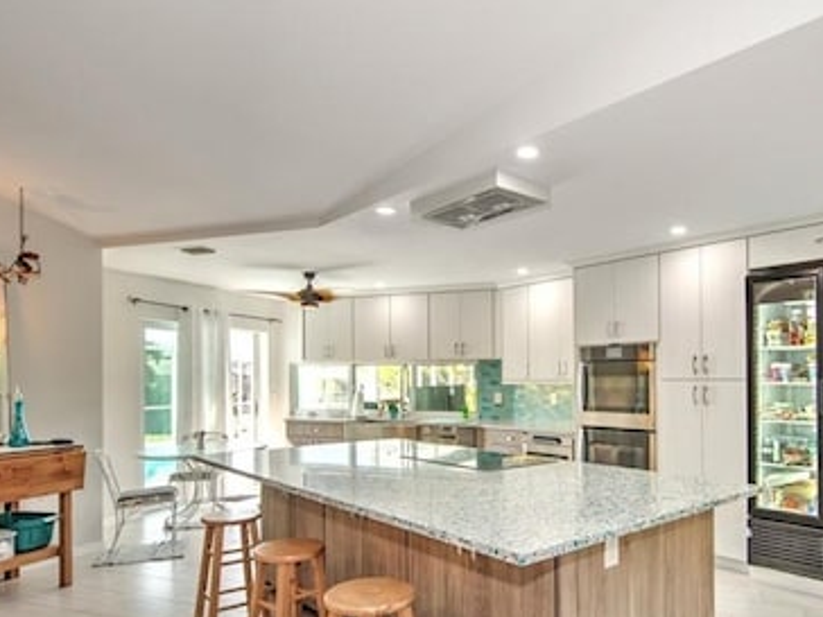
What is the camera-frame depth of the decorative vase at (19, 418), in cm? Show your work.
Edge pixels: (19, 390), (19, 447)
True span across the line of sight ≈ 36.9 cm
Span in the image = 447 - 390 = 57 px
Focal length ≈ 610 px
Distance = focal length × true span / span in the image = 610 × 36.9 / 57 = 394.9 cm
